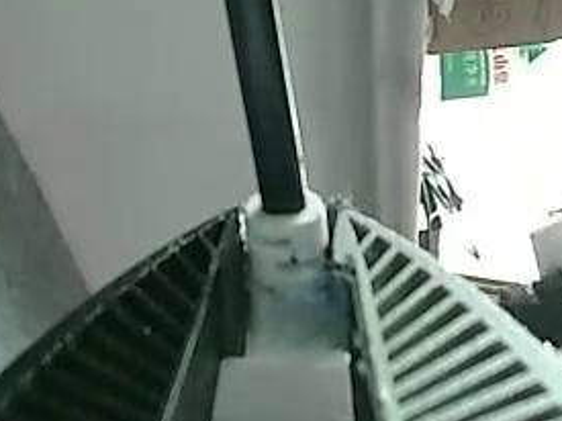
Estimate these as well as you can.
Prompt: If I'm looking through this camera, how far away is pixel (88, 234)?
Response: 69.2 centimetres

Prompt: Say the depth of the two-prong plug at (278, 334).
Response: 13.4 centimetres

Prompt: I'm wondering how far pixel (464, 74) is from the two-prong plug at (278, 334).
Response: 53.3 centimetres

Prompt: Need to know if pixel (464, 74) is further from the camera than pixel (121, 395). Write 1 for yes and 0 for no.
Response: 1

